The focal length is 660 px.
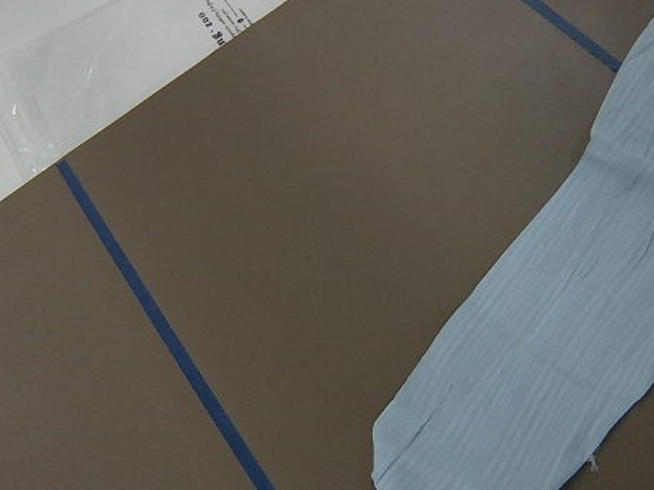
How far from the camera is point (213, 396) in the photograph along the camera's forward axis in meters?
0.477

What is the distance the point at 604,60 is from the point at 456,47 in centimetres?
12.0

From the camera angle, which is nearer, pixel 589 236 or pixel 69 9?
pixel 589 236

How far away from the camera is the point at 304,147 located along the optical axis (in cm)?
54.6

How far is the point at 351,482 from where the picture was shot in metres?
0.434

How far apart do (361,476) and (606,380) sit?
0.558ft

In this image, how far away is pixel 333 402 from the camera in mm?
457

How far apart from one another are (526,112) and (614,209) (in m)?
0.105

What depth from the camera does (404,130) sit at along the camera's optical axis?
531mm

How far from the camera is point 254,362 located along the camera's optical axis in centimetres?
48.1

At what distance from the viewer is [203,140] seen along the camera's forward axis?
570 millimetres

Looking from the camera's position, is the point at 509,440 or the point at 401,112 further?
the point at 401,112

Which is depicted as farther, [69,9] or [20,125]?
[69,9]

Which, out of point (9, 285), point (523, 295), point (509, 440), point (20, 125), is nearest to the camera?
point (509, 440)

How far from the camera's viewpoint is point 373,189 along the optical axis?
516 mm

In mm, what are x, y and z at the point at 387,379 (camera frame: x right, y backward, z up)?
(42, -455, -92)

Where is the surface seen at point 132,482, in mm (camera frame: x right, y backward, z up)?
(-133, -465, -162)

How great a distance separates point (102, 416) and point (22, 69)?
48.8 centimetres

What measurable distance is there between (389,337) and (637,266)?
7.02 inches

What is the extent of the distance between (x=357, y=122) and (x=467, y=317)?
0.189 meters

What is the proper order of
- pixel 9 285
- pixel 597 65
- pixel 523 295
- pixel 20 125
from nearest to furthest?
pixel 523 295, pixel 597 65, pixel 9 285, pixel 20 125

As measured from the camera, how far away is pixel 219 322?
1.638 ft

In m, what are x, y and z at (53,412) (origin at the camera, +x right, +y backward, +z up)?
(-0.199, -0.499, -0.122)
